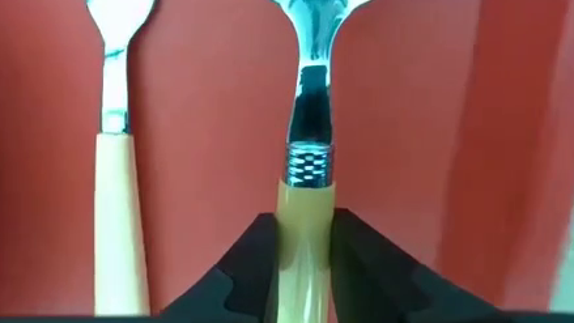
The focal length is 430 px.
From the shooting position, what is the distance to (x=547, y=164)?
0.106 metres

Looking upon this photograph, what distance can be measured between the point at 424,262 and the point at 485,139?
0.038 m

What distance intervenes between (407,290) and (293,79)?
0.208ft

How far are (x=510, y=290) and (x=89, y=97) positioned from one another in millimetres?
131

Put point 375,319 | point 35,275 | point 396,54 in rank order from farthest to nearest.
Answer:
point 35,275
point 396,54
point 375,319

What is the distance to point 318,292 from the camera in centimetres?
10.0

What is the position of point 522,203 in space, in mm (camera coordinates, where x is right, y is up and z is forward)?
(60, -11, 113)

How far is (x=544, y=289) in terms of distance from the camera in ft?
0.369

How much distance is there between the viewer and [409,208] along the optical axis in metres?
0.119

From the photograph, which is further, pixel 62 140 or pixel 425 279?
pixel 62 140

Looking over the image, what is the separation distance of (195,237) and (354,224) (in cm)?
5.6

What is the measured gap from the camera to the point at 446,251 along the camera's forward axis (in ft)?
0.396

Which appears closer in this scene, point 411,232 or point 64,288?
point 411,232

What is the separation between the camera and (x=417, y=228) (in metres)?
0.120

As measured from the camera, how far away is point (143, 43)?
11.5cm

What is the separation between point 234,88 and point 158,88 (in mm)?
22

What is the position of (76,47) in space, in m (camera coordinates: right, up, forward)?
(-0.062, 0.033, 0.119)

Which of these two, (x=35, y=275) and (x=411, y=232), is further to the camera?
(x=35, y=275)

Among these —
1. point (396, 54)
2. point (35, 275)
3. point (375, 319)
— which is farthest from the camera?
point (35, 275)

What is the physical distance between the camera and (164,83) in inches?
4.65

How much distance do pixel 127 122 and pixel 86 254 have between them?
0.054 metres

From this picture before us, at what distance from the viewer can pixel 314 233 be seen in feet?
0.320

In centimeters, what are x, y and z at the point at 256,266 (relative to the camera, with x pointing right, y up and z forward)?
(-0.5, -1.8, 7.4)
